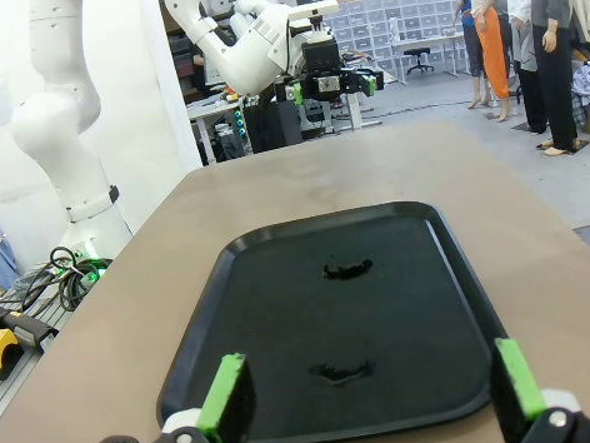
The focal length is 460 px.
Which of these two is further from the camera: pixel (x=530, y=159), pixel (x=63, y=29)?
pixel (x=530, y=159)
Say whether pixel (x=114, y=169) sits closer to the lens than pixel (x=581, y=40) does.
yes
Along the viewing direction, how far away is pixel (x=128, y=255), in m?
0.64
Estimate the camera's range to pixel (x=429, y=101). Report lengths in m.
4.89
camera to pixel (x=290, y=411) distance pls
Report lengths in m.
0.29
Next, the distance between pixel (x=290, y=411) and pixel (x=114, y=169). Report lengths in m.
1.88
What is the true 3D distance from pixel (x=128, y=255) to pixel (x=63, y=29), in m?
0.46
